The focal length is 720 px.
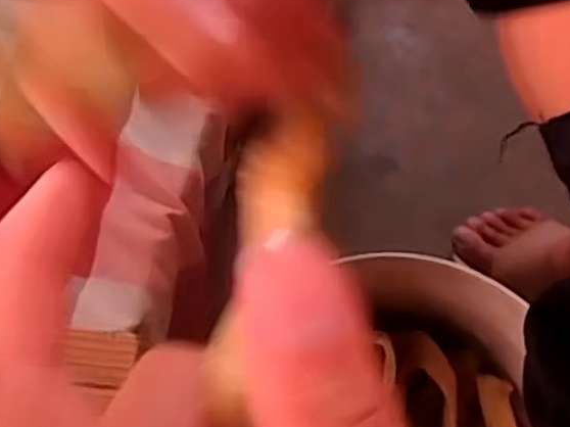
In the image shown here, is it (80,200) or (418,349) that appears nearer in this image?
(80,200)

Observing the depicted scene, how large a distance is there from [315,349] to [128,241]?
0.263 m

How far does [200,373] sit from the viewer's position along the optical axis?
0.458 ft

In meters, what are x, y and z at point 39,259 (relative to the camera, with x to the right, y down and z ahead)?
(-0.042, 0.008, 0.123)

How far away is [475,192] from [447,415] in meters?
0.327

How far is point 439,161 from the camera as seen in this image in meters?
0.797

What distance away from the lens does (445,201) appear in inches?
30.29

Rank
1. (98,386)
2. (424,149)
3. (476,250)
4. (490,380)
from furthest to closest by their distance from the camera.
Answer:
(424,149) > (476,250) > (490,380) > (98,386)

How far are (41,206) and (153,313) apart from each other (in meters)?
0.235

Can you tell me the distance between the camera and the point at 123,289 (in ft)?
1.151

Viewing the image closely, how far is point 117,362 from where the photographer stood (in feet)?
1.006

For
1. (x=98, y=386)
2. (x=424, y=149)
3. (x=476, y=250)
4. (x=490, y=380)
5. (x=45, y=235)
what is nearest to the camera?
(x=45, y=235)

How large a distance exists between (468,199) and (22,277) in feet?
2.282

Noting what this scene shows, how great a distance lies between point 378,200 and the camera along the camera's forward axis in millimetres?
765

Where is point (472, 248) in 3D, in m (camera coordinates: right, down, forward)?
(0.190, 0.036, 0.715)

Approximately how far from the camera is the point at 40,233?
0.127 meters

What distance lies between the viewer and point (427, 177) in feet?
2.578

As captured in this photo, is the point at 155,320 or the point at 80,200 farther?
the point at 155,320

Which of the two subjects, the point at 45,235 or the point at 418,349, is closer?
the point at 45,235

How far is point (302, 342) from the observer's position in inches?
4.21

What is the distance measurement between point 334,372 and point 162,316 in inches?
10.71

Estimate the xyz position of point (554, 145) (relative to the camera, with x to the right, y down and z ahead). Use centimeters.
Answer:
(14.9, -3.8, 39.2)

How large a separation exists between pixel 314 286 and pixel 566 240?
1.973 feet
